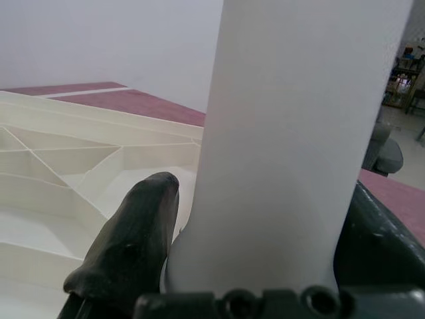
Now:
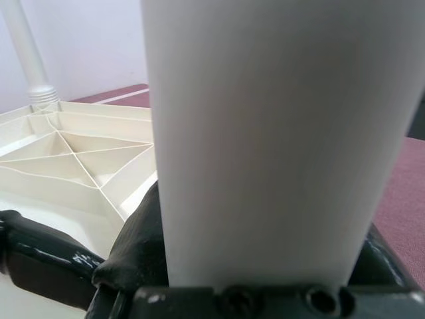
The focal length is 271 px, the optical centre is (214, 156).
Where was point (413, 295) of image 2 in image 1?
on the gripper
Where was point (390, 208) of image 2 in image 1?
hidden
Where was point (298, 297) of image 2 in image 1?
on the gripper
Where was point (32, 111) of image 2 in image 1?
out of view
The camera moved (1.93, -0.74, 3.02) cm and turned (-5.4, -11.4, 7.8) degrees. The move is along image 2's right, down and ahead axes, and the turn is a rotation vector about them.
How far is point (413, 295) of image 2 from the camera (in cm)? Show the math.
In image 1: it moves with the camera, so can't triangulate
Estimated depth ≈ 5.6 cm
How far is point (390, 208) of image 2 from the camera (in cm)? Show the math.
In image 1: hidden, so can't triangulate
Estimated depth ≈ 24.5 cm
